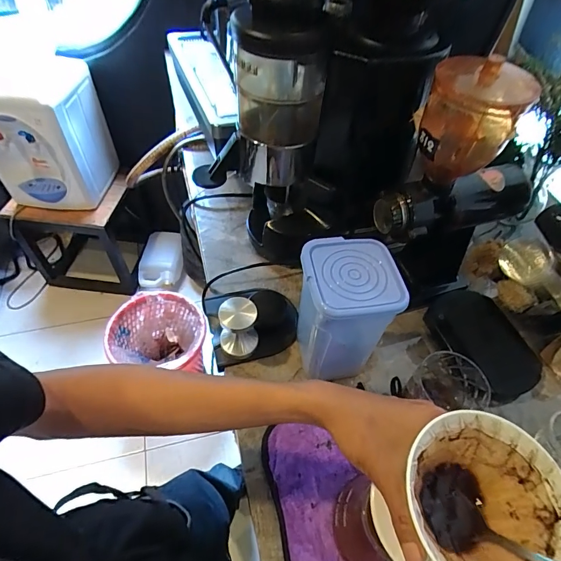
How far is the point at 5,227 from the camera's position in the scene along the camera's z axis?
57.66 inches

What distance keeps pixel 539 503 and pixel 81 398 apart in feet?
1.168

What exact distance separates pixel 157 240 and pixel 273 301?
4.619 feet

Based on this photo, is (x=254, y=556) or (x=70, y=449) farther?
(x=70, y=449)

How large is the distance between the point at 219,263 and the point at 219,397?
0.388 m

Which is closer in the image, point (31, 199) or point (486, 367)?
point (486, 367)

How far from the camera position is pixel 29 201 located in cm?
136.4

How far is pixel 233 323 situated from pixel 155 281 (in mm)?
1357

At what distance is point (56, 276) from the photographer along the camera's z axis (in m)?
1.729

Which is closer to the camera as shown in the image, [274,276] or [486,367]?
[486,367]

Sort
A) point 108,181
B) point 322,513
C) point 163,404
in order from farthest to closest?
point 108,181 > point 322,513 > point 163,404

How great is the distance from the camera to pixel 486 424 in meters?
0.272

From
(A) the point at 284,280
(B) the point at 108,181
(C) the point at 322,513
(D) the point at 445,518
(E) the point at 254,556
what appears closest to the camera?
(D) the point at 445,518

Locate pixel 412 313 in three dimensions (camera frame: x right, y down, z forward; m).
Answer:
(0.221, 0.054, 0.619)

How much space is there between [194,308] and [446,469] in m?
1.111

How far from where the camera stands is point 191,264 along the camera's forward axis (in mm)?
1690

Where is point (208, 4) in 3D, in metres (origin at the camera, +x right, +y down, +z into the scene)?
(-0.108, -0.418, 0.559)

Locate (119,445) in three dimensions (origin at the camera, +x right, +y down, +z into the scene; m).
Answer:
(-0.572, 0.585, 1.312)

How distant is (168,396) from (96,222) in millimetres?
1238

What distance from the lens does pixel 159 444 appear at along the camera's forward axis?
1.325 m

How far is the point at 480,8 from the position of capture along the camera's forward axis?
0.563 meters

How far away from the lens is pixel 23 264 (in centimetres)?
179.9

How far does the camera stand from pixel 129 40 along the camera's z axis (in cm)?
123.0
